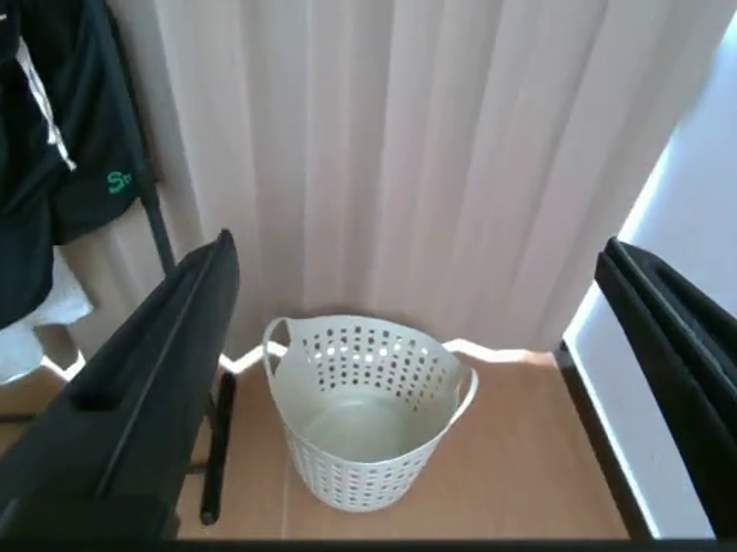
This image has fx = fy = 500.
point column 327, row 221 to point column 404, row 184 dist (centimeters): 20.4
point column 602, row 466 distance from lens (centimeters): 122.6
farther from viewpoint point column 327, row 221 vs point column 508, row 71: point column 327, row 221
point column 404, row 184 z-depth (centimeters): 114.1
